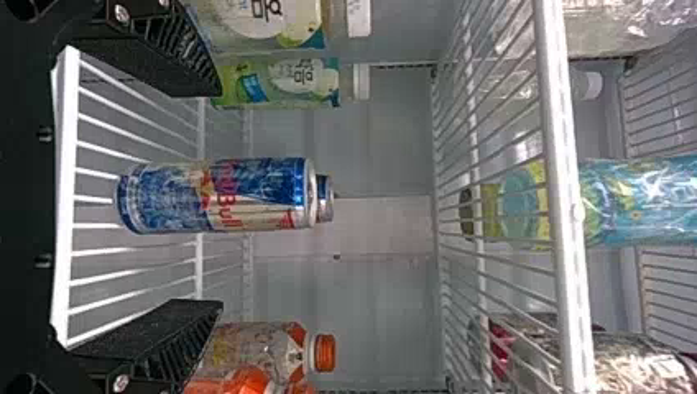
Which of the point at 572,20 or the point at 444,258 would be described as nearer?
the point at 572,20

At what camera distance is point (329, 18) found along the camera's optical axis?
250 millimetres

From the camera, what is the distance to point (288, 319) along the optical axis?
1.716 feet

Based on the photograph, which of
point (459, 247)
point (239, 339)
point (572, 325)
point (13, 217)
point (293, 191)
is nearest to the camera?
point (13, 217)

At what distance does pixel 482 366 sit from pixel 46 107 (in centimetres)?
37.1

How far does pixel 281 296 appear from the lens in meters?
0.525

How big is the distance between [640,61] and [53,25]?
2.073 ft

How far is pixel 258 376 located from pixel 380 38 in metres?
0.394

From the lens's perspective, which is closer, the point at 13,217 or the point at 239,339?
the point at 13,217

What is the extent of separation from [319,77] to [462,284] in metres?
0.329

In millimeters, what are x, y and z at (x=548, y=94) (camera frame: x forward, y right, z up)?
(191, 104, 54)

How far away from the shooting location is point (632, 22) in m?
0.236

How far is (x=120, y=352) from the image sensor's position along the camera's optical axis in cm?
11.4

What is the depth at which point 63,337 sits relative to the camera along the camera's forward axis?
0.647 ft

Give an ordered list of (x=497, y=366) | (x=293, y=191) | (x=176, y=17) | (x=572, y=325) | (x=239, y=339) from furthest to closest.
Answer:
(x=239, y=339) > (x=497, y=366) > (x=293, y=191) > (x=572, y=325) > (x=176, y=17)

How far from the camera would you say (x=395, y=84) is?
0.538 meters

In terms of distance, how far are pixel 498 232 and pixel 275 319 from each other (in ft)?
1.127

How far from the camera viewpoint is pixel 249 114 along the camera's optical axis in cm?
54.5

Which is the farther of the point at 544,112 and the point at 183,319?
the point at 544,112

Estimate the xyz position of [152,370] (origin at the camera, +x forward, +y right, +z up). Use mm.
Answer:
(119, -68, -59)

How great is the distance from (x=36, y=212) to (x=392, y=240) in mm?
462

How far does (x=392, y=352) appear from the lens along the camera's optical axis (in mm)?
509

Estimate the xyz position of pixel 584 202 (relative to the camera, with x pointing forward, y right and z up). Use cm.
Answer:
(23.1, 15.0, -0.5)
